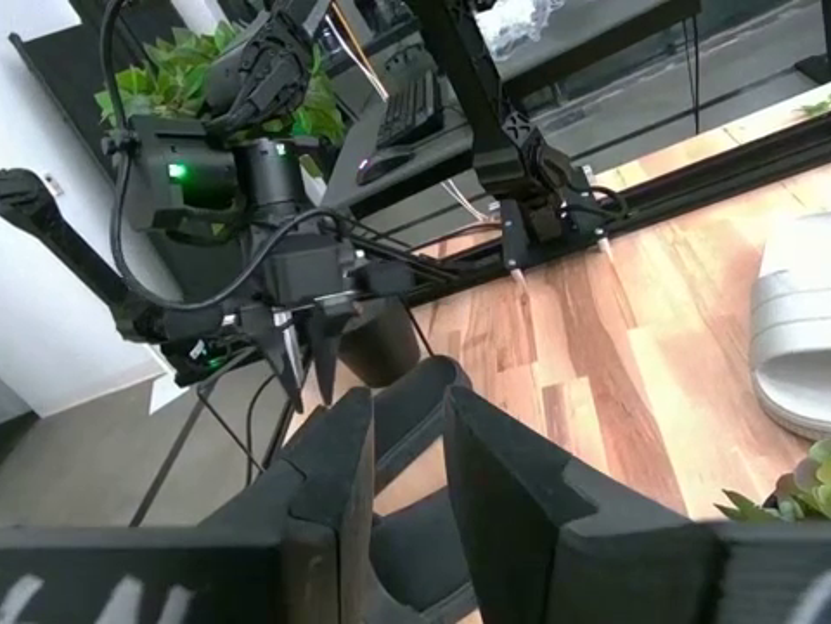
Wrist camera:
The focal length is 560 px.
Robot, how far are your fingertips from the shelved grey slide at (828, 288)? Give it in centimeters. Format: JSON
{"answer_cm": 44.4}
